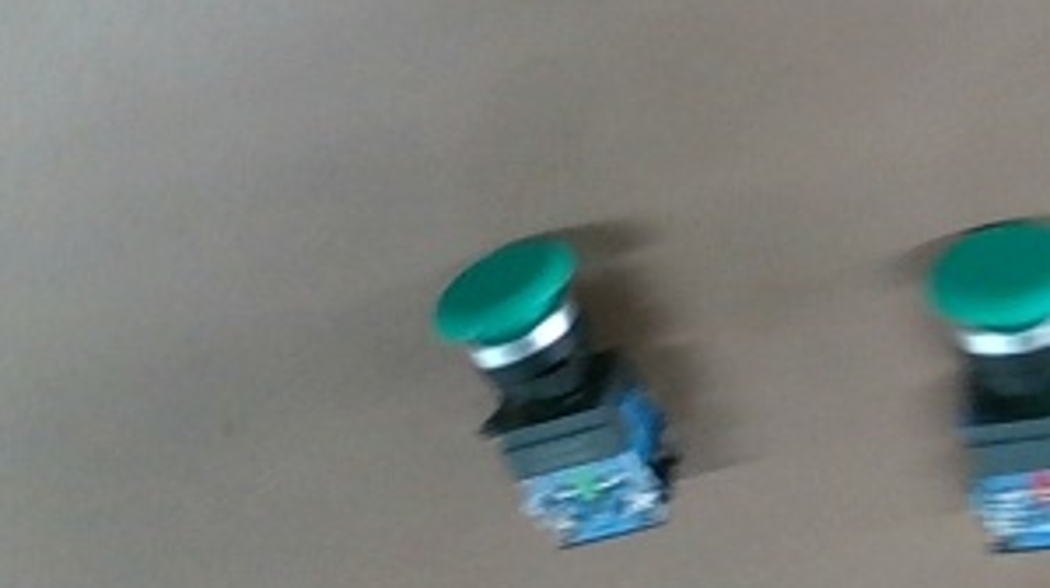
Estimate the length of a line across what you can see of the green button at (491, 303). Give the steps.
True size ≈ 3.9 cm
Endpoints: (441, 337), (569, 252)
Size in the image = √((569 − 441)² + (337 − 252)²) = 154 px
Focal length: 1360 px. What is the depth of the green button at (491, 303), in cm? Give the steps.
Depth = focal length × true size ÷ size in the image = 1360 × 3.9 ÷ 154 = 34.4 cm
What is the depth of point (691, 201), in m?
0.350
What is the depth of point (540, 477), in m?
0.357
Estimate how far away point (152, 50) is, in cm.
36.0
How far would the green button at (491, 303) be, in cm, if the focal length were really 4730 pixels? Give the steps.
Depth = focal length × true size ÷ size in the image = 4730 × 3.9 ÷ 154 = 119.8 cm
